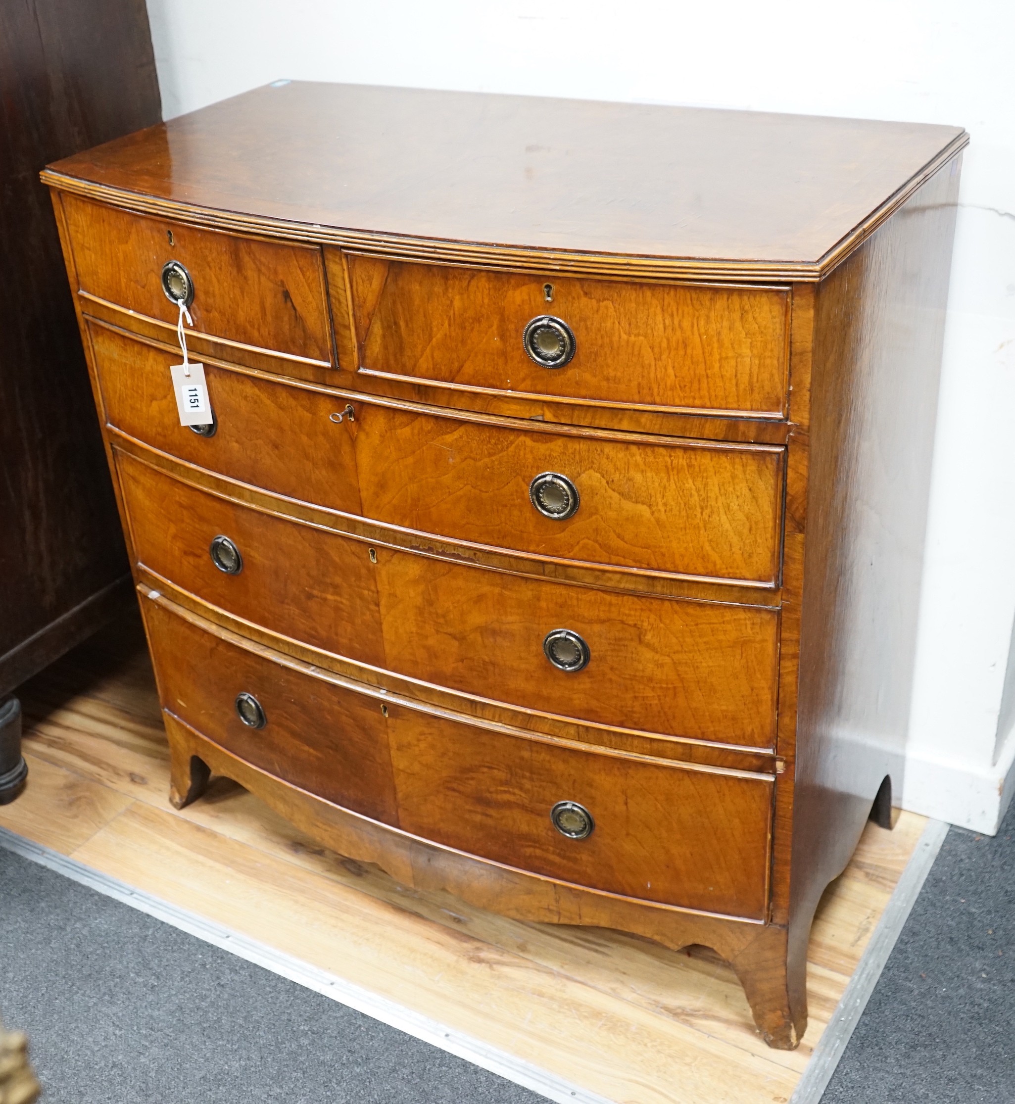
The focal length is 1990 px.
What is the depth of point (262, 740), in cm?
268.9
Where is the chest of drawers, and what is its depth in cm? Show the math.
Location: (534, 486)
Edge pixels: (175, 121), (858, 830)
Size in pixels = √((858 - 175)² + (830 - 121)²) = 984 px
True size ≈ 115.3 cm
Distance = focal length · true size / size in pixels = 1990 · 115.3 / 984 = 233.2 cm
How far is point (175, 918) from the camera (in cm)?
274.4
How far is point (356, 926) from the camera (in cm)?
271.6
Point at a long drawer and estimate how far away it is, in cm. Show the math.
Location: (473, 474)
Edge pixels: (103, 397), (777, 534)
Size in pixels = √((777 - 103)² + (534 - 397)²) = 688 px
True size ≈ 77.8 cm
Distance = focal length · true size / size in pixels = 1990 · 77.8 / 688 = 225.0 cm
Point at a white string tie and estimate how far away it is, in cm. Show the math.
Location: (183, 335)
Edge pixels: (181, 299), (186, 375)
Size in pixels = √((186 - 181)² + (375 - 299)²) = 76 px
True size ≈ 9.2 cm
Distance = focal length · true size / size in pixels = 1990 · 9.2 / 76 = 240.9 cm
